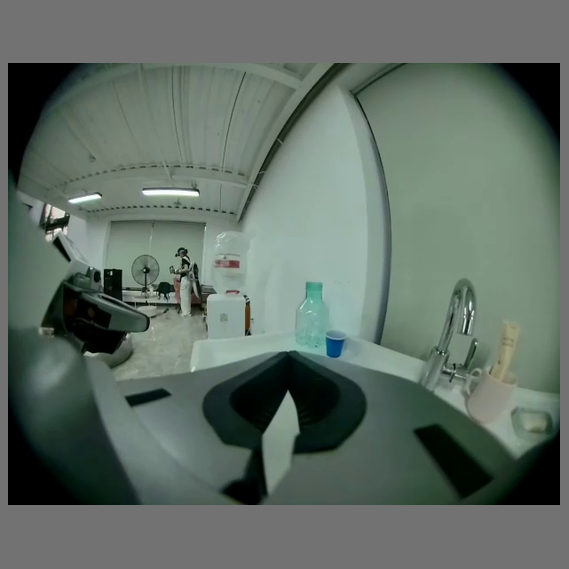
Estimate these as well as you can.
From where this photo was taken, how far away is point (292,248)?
From where the picture was taken, point (292,248) is about 90.7 centimetres away.
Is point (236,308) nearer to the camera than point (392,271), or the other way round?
Between point (392,271) and point (236,308), the one that comes first in depth is point (392,271).
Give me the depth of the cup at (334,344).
The estimated depth of the cup at (334,344) from the camera is 39.3 centimetres.
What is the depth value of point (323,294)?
Point (323,294) is at a depth of 61.0 centimetres.
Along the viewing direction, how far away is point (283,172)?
The z-distance from the camera to point (283,172) is 115.9 centimetres.
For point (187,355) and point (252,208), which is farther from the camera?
Depth comparison of point (187,355) and point (252,208): the farther is point (252,208).
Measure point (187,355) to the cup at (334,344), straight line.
The distance of point (187,355) from the cup at (334,344) is about 183.2 centimetres.
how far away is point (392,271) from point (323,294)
Point (323,294) and point (392,271) are 30.9 centimetres apart.
